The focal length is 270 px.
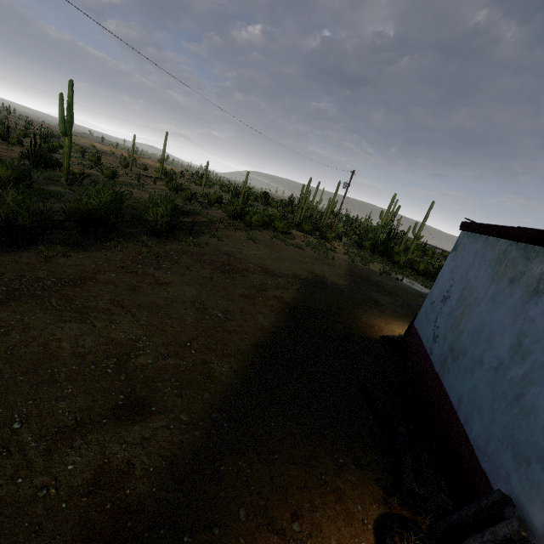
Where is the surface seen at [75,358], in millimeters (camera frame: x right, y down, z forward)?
(-3391, 1487, 4688)

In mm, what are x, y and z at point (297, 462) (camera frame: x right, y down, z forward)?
(387, 2850, 4062)

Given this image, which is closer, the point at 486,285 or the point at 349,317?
the point at 486,285

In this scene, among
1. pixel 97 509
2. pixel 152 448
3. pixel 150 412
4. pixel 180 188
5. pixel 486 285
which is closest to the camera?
pixel 97 509

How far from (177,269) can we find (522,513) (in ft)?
32.1

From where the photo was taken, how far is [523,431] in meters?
3.51

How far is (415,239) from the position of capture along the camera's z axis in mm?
48344

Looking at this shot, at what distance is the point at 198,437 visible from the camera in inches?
155

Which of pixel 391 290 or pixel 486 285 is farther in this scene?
pixel 391 290

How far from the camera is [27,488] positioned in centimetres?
287

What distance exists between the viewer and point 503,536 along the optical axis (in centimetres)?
292

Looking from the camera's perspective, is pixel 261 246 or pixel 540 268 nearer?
pixel 540 268

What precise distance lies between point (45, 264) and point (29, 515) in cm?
693

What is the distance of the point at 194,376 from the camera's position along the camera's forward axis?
507cm

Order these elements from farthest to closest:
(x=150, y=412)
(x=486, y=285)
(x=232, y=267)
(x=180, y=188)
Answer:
(x=180, y=188), (x=232, y=267), (x=486, y=285), (x=150, y=412)

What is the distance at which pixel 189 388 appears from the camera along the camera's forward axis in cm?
476

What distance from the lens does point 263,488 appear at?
3.57m

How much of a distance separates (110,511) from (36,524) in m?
0.63

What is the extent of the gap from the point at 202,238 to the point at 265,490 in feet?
45.1

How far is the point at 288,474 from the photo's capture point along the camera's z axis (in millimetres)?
3842

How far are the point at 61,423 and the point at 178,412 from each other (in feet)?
4.86

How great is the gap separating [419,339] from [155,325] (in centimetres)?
718

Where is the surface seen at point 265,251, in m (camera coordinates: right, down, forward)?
(-0.41, -1.32, 17.30)
